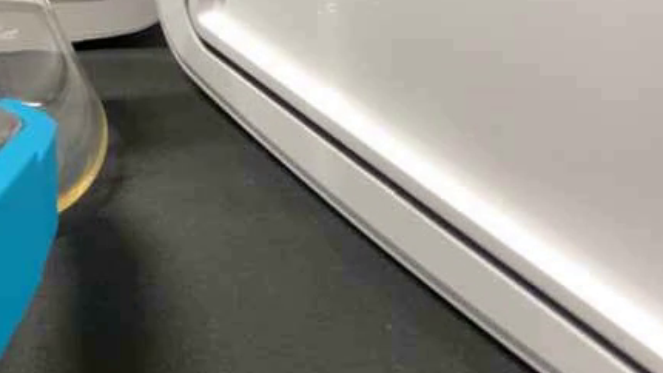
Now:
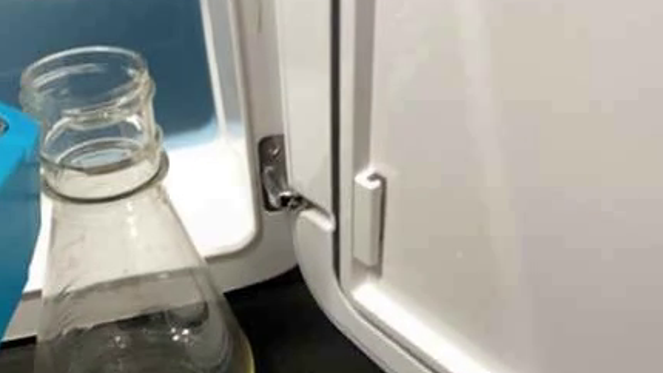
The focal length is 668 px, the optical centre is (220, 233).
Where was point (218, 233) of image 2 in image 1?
out of view
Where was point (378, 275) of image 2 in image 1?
out of view
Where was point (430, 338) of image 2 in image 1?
[261, 51]
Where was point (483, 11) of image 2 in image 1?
out of view
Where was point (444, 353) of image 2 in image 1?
[270, 63]
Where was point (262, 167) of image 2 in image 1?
out of view
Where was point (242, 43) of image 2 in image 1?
out of view
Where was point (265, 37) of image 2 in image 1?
out of view
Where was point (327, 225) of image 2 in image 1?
out of view
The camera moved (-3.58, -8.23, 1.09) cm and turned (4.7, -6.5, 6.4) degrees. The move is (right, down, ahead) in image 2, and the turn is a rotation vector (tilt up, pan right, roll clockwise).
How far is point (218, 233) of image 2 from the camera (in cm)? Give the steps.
In image 1: out of view, so can't triangulate
Depth ≈ 29.4 cm
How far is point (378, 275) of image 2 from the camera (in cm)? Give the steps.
In image 1: out of view, so can't triangulate
Depth ≈ 24.0 cm
